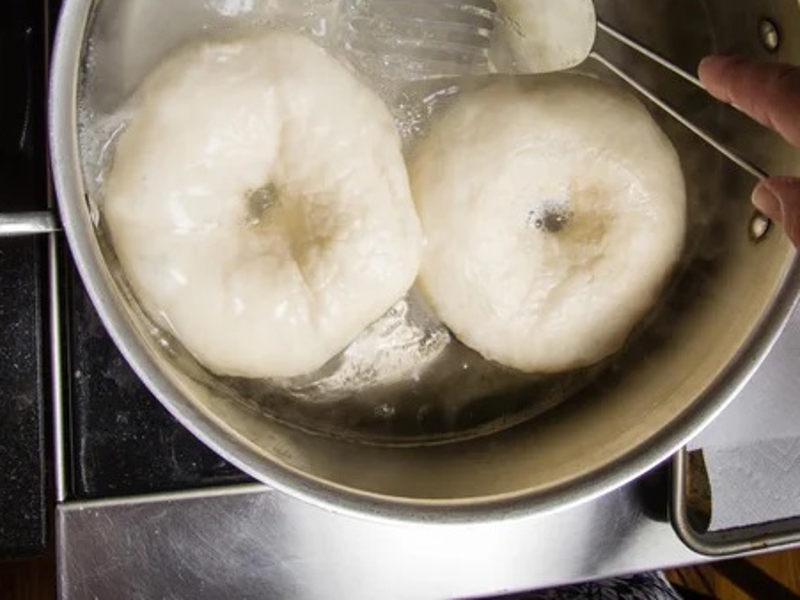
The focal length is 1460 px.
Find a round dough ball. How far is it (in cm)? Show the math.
Location: (263, 205)
Edges: (220, 41), (305, 371)
Size in pixels = √((305 − 220)² + (371 − 41)²) = 341 px
Real size ≈ 11.3 cm
Distance = focal length × real size ÷ size in pixels = 1460 × 11.3 ÷ 341 = 48.4 cm
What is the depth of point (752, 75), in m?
0.445
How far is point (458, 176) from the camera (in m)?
0.505
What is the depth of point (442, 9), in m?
0.528
